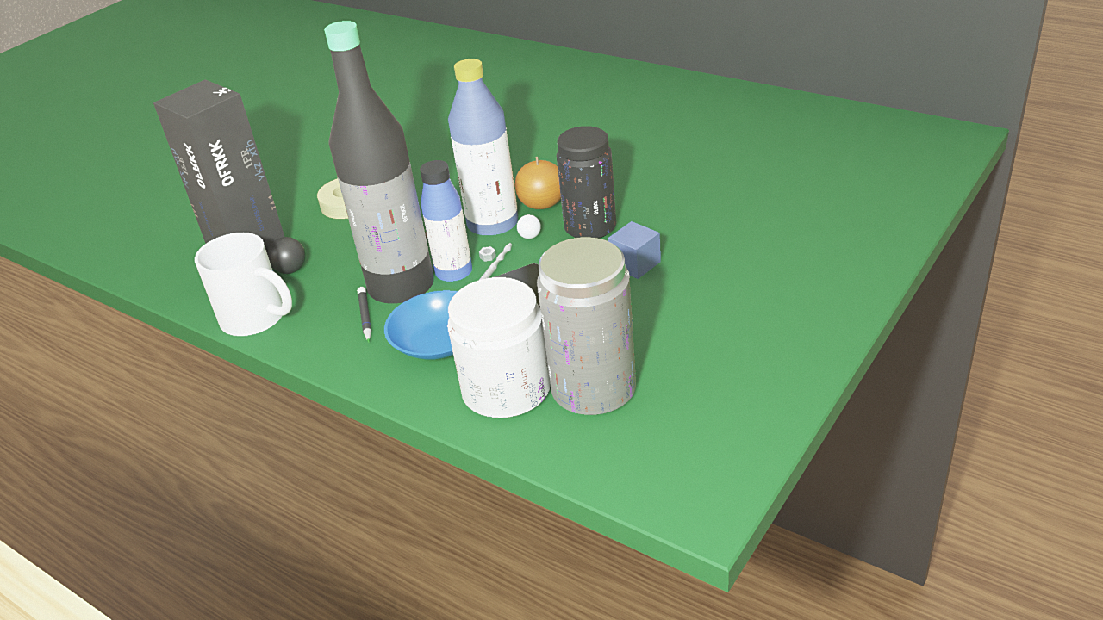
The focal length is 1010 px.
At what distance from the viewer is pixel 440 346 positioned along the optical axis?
103.3 cm

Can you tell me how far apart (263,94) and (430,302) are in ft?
2.240

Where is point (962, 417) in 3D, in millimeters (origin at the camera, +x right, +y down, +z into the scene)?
(878, 229, 2151)

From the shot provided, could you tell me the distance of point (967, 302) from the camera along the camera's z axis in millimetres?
1446

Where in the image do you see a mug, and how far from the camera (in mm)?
(243,286), 1051 mm

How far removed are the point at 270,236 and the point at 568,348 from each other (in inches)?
18.24

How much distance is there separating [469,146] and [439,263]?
5.28 inches

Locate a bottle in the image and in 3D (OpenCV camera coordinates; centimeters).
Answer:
[376, 179], at (-17.6, -13.1, 101.1)

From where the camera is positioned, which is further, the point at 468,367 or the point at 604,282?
the point at 468,367

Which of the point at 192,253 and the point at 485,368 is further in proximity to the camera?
the point at 192,253

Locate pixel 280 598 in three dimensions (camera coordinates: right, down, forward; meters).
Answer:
(-0.524, 0.558, 1.952)

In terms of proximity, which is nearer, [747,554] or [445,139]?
[747,554]

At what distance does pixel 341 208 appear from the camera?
1.248 meters

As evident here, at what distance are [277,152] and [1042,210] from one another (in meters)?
2.150

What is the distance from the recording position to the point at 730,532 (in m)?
0.815

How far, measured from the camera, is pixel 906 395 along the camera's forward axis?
5.266 feet

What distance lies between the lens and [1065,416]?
2.124m

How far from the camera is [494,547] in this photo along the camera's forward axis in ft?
6.556

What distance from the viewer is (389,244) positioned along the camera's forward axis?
1.059 meters
